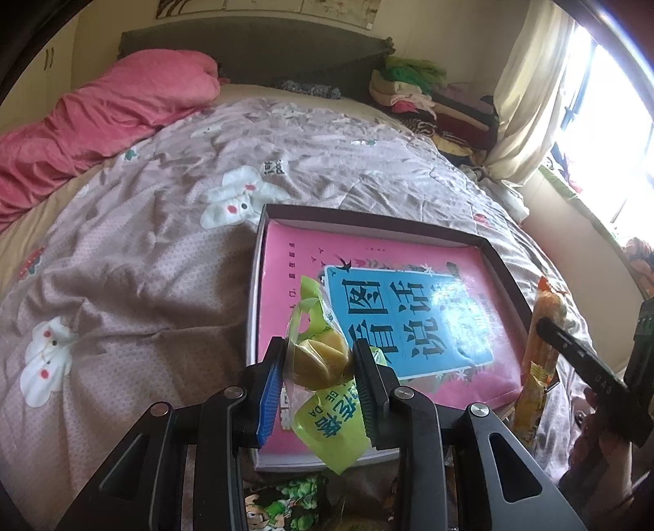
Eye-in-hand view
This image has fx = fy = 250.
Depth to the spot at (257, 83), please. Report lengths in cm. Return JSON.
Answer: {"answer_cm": 134.6}
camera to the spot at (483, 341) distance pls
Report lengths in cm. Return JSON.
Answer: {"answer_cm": 21.9}
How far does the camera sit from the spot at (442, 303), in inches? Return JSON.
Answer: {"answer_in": 9.5}
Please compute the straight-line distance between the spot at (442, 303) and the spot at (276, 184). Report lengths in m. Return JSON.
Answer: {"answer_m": 0.263}
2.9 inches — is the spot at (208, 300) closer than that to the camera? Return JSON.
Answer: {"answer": false}
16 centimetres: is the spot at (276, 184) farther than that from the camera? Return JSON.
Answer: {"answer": true}
